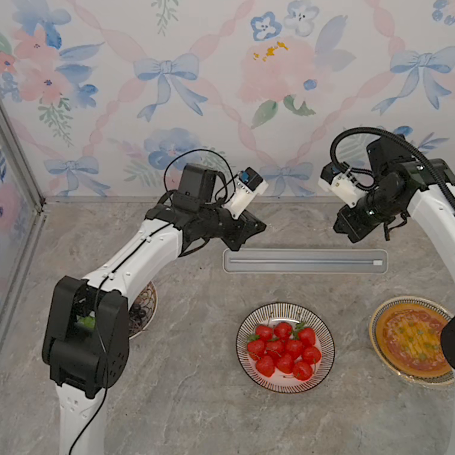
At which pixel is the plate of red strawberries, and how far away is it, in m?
(282, 347), 0.925 m
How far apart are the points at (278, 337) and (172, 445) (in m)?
0.295
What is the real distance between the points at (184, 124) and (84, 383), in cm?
71.5
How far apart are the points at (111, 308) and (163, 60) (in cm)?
64.8
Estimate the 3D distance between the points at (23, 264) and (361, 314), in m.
0.833
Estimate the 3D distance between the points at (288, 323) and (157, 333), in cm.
28.9
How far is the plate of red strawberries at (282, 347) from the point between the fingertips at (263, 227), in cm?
25.1
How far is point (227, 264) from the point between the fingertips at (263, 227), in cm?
11.7
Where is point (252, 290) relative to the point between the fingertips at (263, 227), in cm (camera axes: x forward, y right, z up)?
13.8, -1.5, -14.3
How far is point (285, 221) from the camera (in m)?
1.194
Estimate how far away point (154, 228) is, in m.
0.676
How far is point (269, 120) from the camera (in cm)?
108.0
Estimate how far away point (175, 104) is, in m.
1.049
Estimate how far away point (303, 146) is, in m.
1.143
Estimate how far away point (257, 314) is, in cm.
97.5
